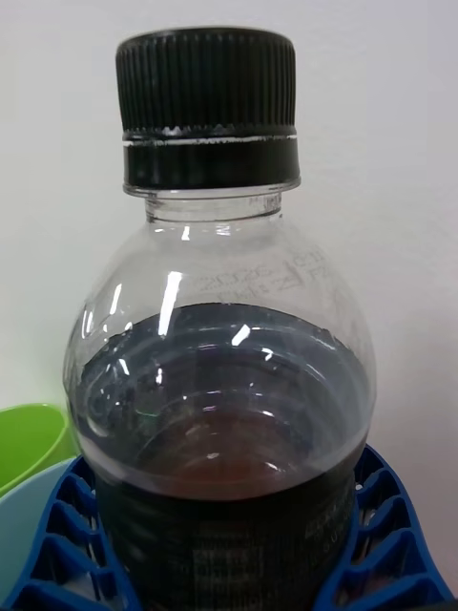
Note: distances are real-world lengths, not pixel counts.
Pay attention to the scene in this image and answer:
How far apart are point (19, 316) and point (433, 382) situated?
0.403m

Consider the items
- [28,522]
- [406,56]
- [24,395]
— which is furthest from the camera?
[24,395]

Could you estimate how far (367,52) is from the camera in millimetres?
238

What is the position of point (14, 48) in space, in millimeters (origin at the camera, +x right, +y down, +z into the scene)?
(-165, -204, 290)

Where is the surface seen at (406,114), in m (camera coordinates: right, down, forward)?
(0.119, -0.127, 0.242)

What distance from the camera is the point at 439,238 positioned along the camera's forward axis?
0.261m

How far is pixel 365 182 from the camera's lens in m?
0.263

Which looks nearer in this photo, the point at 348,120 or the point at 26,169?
the point at 348,120

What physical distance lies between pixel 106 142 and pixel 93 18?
0.085 meters

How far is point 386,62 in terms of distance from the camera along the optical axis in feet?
0.776

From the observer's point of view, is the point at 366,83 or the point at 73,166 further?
the point at 73,166

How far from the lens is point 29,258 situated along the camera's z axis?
0.360m

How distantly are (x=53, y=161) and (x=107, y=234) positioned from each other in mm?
75

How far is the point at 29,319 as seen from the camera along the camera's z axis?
39.4cm

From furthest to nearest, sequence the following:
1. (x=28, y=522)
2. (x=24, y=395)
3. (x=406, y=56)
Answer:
(x=24, y=395) → (x=28, y=522) → (x=406, y=56)

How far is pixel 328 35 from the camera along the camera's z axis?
0.793 feet

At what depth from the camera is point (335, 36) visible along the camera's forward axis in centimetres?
24.0

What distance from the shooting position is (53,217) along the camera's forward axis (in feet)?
1.107

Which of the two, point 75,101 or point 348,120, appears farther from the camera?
point 75,101

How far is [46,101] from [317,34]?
0.214 m

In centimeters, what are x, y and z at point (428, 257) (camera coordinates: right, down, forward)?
(14.6, -3.7, 26.7)

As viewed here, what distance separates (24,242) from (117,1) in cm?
21.3

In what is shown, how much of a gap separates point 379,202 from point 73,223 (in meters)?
0.255
